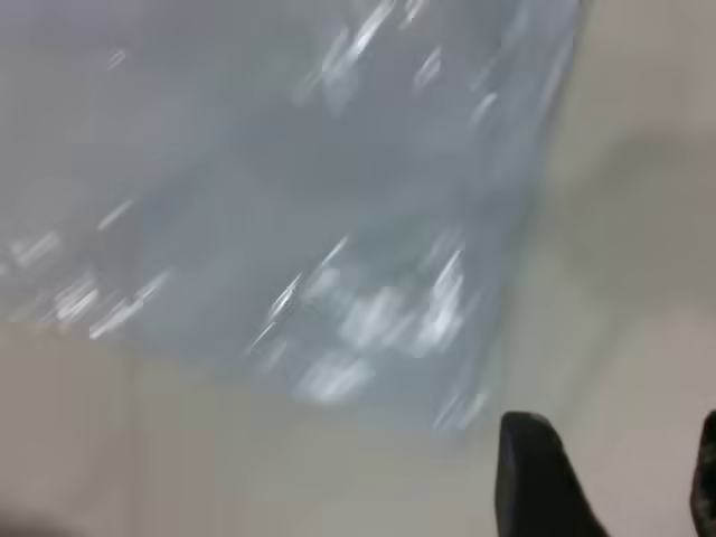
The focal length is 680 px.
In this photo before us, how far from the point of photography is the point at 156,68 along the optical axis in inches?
8.57

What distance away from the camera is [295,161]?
0.715 feet

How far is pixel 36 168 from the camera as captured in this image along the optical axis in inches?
9.79

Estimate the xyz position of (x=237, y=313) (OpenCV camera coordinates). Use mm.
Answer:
(-42, 15, 252)

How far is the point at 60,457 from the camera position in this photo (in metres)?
0.321

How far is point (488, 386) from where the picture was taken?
23.3 cm

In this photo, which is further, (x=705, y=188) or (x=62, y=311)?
(x=62, y=311)

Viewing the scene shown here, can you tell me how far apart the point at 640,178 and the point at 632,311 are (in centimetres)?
4.2

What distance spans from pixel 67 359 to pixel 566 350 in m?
0.202

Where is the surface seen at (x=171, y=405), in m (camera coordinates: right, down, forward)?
(-0.075, 0.055, 0.283)

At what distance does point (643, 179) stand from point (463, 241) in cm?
5.3

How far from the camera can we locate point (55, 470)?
0.327 m

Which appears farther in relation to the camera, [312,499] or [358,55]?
[312,499]

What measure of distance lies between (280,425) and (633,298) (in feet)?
0.461

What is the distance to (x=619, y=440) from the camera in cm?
22.7

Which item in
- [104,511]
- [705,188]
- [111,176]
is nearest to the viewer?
[705,188]

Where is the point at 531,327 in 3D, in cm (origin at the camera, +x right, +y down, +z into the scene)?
(5.8, 1.7, 21.8)

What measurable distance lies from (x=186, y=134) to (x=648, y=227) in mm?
145

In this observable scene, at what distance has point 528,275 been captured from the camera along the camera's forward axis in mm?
211

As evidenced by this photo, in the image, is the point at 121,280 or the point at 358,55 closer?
the point at 358,55

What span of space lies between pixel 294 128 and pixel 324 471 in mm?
139

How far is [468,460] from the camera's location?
250mm

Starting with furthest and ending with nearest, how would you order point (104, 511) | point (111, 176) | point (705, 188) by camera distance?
point (104, 511) > point (111, 176) > point (705, 188)
